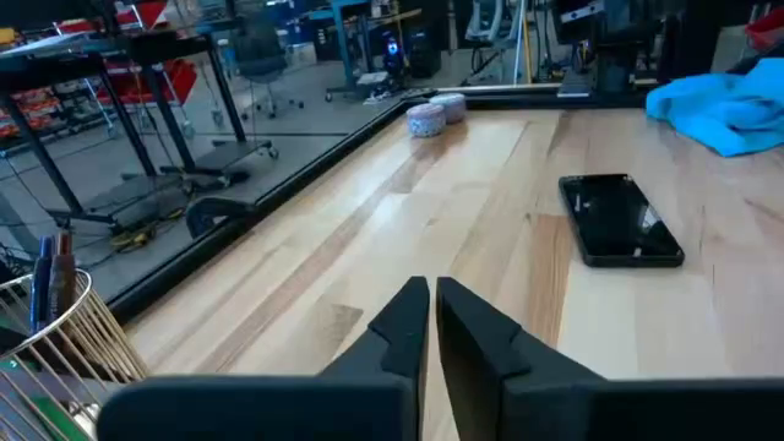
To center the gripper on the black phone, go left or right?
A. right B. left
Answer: A
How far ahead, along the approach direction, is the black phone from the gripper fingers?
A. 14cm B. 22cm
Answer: B
